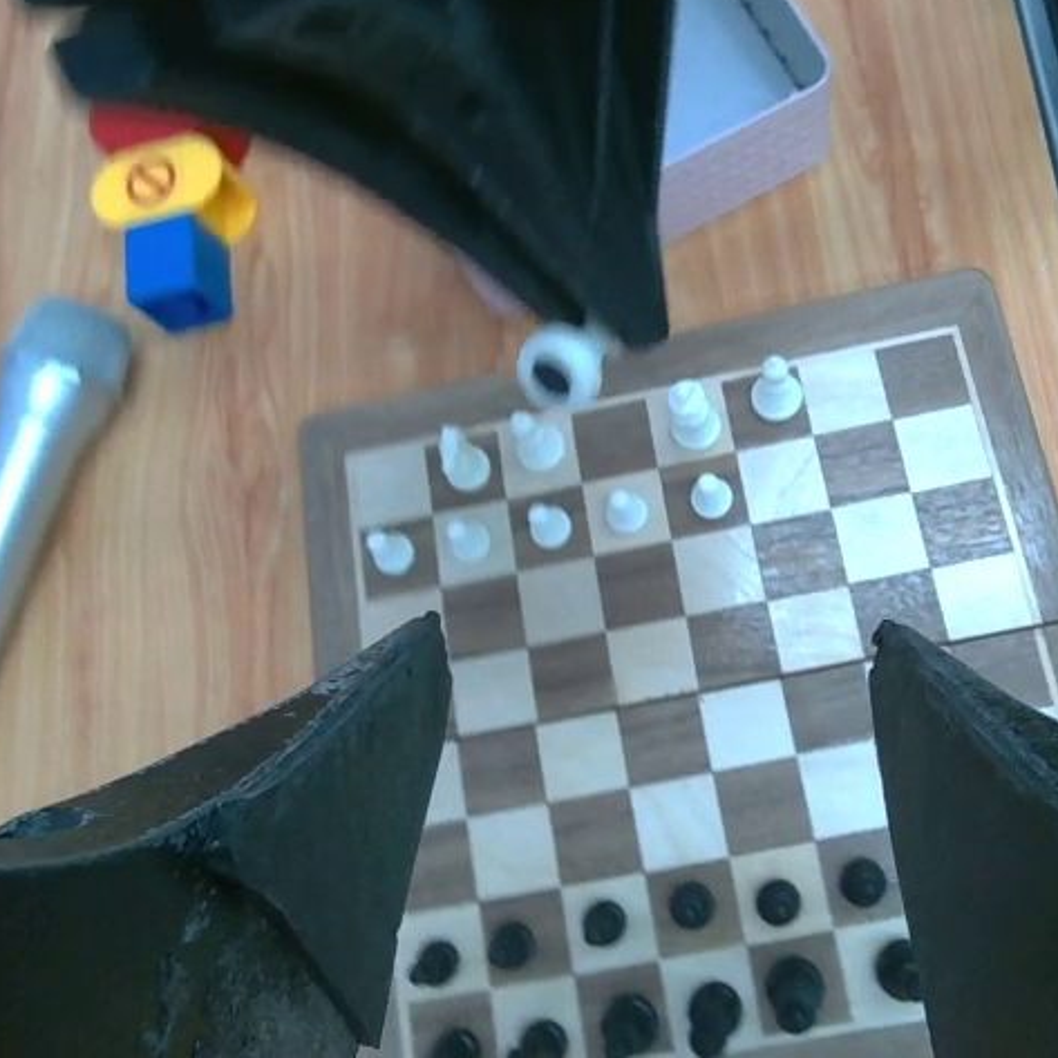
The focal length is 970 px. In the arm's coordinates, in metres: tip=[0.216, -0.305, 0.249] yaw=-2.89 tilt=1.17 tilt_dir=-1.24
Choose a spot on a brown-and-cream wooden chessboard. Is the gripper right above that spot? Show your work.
Brown-and-cream wooden chessboard: pixel (660, 739)
Going straight down, the gripper lands at: (767, 737)
Gap right in the image ~ -0.039 m
Gap up in the image ~ 0.000 m
Image right, in the arm's axes = (cos(yaw), sin(yaw)) = (cos(-2.89), sin(-2.89)) = (-0.969, -0.249)
Image up, in the arm's axes = (-sin(yaw), cos(yaw)) = (0.249, -0.969)
Move = gap right * image right + gap up * image up = -0.039 * (-0.969, -0.249) + 0.000 * (0.249, -0.969) = (0.038, 0.010) m
New position = tip + move = (0.216, -0.305) + (0.038, 0.010) = (0.254, -0.295) m
Length of the move = sqrt(0.038**2 + 0.010**2) = 0.039 m
Lined up (within 0.02 m)? 0.039 >= 0.02, so no
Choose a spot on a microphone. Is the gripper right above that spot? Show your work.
Microphone: pixel (68, 352)
Going straight down, the gripper lands at: (767, 737)
Gap right in the image ~ -0.289 m
Gap up in the image ~ 0.159 m
Image right, in the arm's axes = (cos(yaw), sin(yaw)) = (cos(-2.89), sin(-2.89)) = (-0.969, -0.249)
Image up, in the arm's axes = (-sin(yaw), cos(yaw)) = (0.249, -0.969)
Move = gap right * image right + gap up * image up = -0.289 * (-0.969, -0.249) + 0.159 * (0.249, -0.969) = (0.320, -0.082) m
New position = tip + move = (0.216, -0.305) + (0.320, -0.082) = (0.536, -0.387) m
Length of the move = sqrt(0.320**2 + (-0.082)**2) = 0.330 m
Lined up (within 0.02 m)? 0.330 >= 0.02, so no
